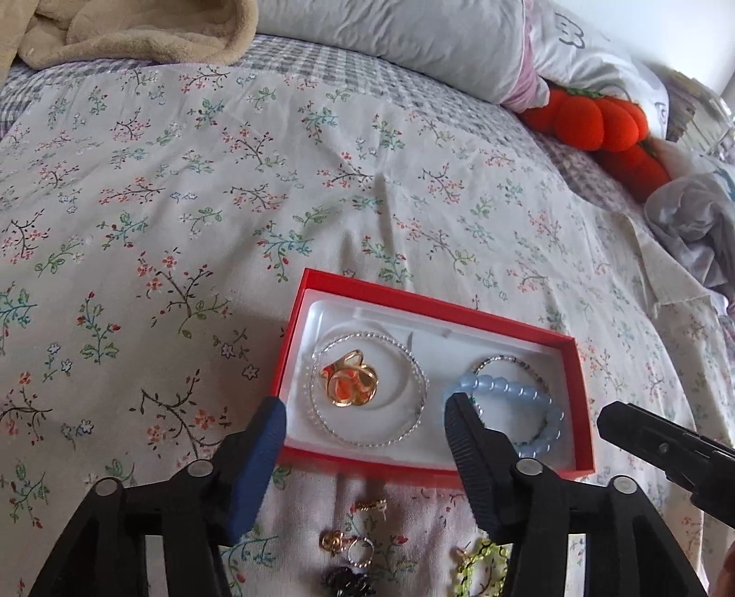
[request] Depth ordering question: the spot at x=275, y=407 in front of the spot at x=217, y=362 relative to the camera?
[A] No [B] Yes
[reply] B
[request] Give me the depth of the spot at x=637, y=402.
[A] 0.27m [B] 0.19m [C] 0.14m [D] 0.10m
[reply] A
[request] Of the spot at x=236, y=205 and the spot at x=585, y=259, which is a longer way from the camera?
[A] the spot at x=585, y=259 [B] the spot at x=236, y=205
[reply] A
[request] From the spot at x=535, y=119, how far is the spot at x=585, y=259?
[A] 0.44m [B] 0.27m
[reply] A
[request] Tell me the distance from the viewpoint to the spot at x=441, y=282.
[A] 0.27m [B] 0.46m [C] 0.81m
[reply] A
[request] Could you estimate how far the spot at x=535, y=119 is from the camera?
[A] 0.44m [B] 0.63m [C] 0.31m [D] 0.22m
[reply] B
